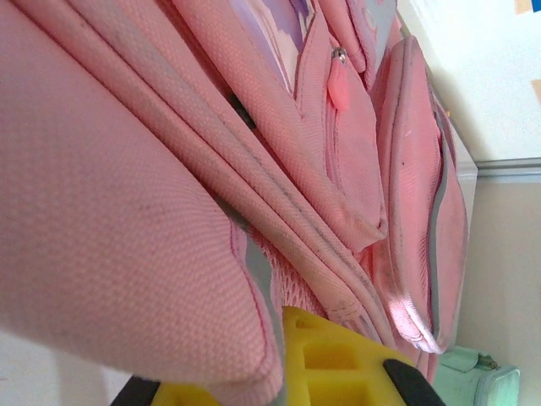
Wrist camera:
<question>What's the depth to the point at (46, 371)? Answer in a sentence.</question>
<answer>The depth of the point at (46, 371) is 16.1 cm.</answer>
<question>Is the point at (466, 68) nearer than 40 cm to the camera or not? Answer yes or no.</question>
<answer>No</answer>
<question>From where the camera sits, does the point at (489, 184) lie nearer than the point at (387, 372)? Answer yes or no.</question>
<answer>No</answer>
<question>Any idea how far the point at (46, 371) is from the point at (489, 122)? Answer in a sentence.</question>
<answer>The point at (46, 371) and the point at (489, 122) are 71.9 cm apart.</answer>
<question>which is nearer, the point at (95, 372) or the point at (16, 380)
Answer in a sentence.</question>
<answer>In this photo, of the point at (95, 372) and the point at (16, 380), the one closer to the camera is the point at (16, 380).</answer>
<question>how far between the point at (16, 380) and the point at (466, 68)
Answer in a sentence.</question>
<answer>distance from the point at (16, 380) to the point at (466, 68) is roughly 61.8 cm</answer>
